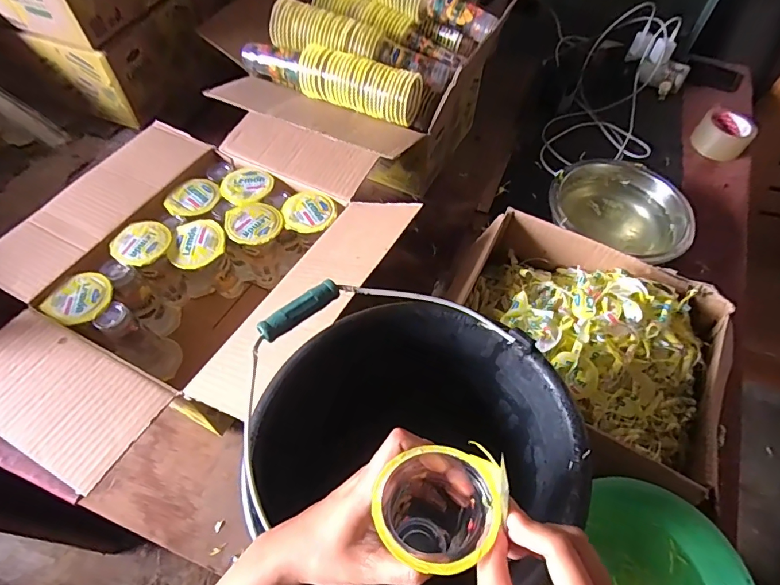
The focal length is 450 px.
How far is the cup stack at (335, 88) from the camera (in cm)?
72.0
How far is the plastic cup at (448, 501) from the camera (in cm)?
31.6
